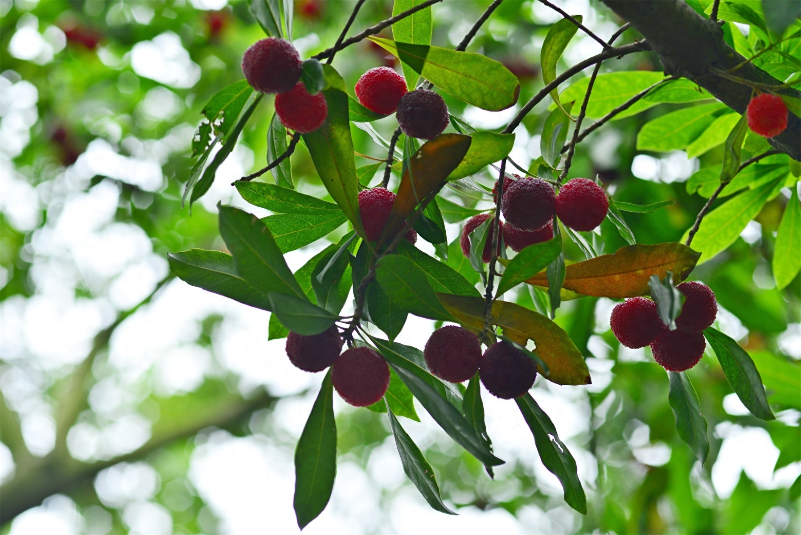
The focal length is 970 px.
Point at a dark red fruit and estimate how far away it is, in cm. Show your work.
Location: (272, 66)
Edges: (242, 56), (299, 74)
Size in pixels = √((299 - 242)² + (74 - 56)²) = 60 px
Physical size ≈ 2.5 cm
Distance from the camera = focal length × physical size / size in pixels = 970 × 2.5 / 60 = 40.4 cm
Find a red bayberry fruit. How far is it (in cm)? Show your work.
Location: (360, 376)
Edges: (347, 350), (373, 403)
Size in pixels = √((373 - 347)² + (403 - 350)²) = 59 px
Physical size ≈ 2.5 cm
Distance from the camera = focal length × physical size / size in pixels = 970 × 2.5 / 59 = 41.1 cm
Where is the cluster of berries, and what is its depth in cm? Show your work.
Location: (658, 334)
Edges: (612, 331), (714, 320)
Size in pixels = √((714 - 612)² + (331 - 320)²) = 103 px
Physical size ≈ 4.7 cm
Distance from the camera = focal length × physical size / size in pixels = 970 × 4.7 / 103 = 44.3 cm
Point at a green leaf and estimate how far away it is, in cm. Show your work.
Location: (315, 457)
Edges: (303, 528), (328, 371)
Size in pixels = √((328 - 303)² + (528 - 371)²) = 159 px
Physical size ≈ 6.8 cm
Distance from the camera = focal length × physical size / size in pixels = 970 × 6.8 / 159 = 41.5 cm
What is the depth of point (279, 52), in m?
0.397
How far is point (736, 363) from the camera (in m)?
0.457
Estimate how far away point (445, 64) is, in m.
0.434
